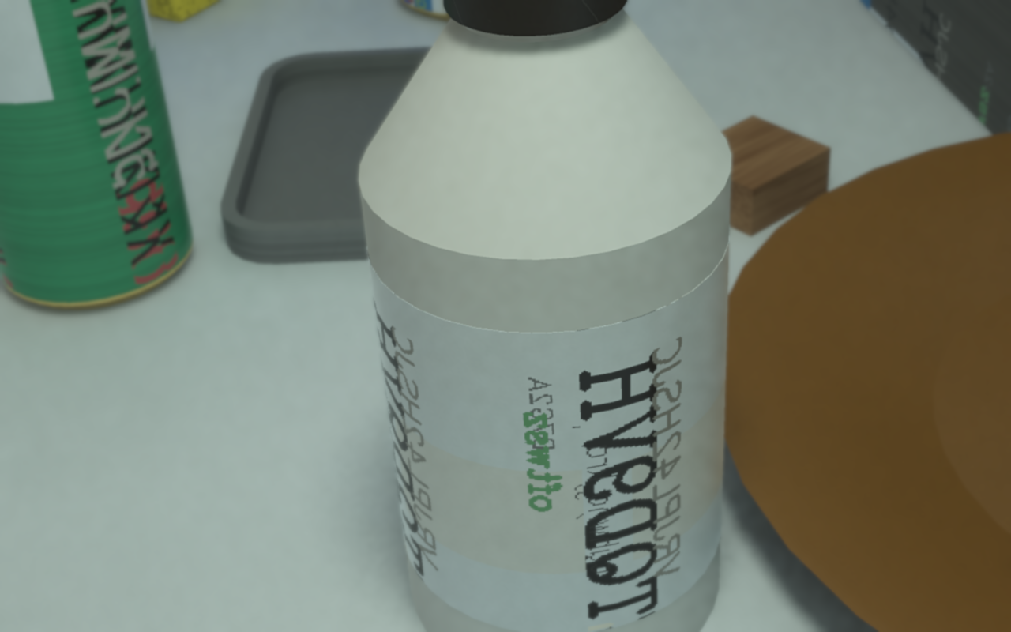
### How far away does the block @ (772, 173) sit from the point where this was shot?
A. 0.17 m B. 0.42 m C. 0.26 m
B.

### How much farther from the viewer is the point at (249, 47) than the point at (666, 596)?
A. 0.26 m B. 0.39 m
A.

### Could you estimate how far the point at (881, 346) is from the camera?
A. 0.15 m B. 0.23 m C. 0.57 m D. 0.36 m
D.

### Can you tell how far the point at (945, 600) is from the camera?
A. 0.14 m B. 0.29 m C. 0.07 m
B.

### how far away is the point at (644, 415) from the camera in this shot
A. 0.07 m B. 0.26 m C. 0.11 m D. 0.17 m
B.

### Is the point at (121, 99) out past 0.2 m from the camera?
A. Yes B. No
A.

